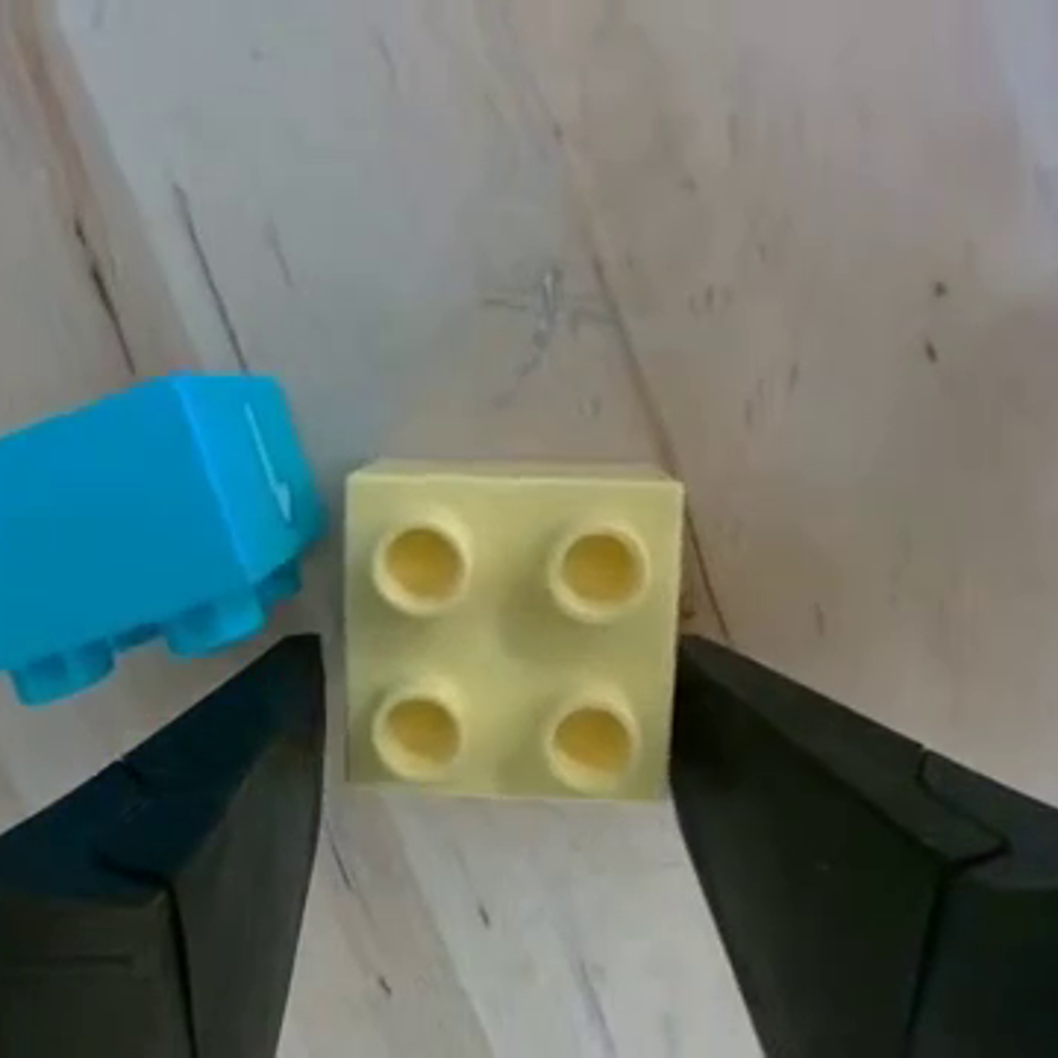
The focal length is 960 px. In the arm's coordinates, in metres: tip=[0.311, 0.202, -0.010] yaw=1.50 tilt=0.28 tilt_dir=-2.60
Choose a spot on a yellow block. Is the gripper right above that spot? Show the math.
Yellow block: at (512, 624)
Going straight down, the gripper lands at: (515, 688)
Offset right in the picture ≈ 0.001 m
Offset up in the picture ≈ 0.013 m
Picture right, in the arm's axes = (cos(yaw), sin(yaw)) = (cos(1.50), sin(1.50)) = (0.071, 0.997)
Picture up, in the arm's axes = (-sin(yaw), cos(yaw)) = (-0.997, 0.071)
Move = offset right × picture right + offset up × picture up = 0.001 × (0.071, 0.997) + 0.013 × (-0.997, 0.071) = (-0.013, 0.002) m
Target = tip + move = (0.311, 0.202) + (-0.013, 0.002) = (0.298, 0.204) m
Length of the move = √((-0.013)² + 0.002²) = 0.013 m
Lined up (within 0.02 m)? 0.013 < 0.02, so yes
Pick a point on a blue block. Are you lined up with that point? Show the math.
Blue block: at (86, 542)
Going straight down, the gripper lands at: (515, 688)
Offset right in the picture ≈ -0.033 m
Offset up in the picture ≈ 0.022 m
Picture right, in the arm's axes = (cos(yaw), sin(yaw)) = (cos(1.50), sin(1.50)) = (0.071, 0.997)
Picture up, in the arm's axes = (-sin(yaw), cos(yaw)) = (-0.997, 0.071)
Move = offset right × picture right + offset up × picture up = -0.033 × (0.071, 0.997) + 0.022 × (-0.997, 0.071) = (-0.024, -0.031) m
Target = tip + move = (0.311, 0.202) + (-0.024, -0.031) = (0.287, 0.171) m
Length of the move = √((-0.024)² + (-0.031)²) = 0.039 m
Lined up (within 0.02 m)? 0.039 ≥ 0.02, so no
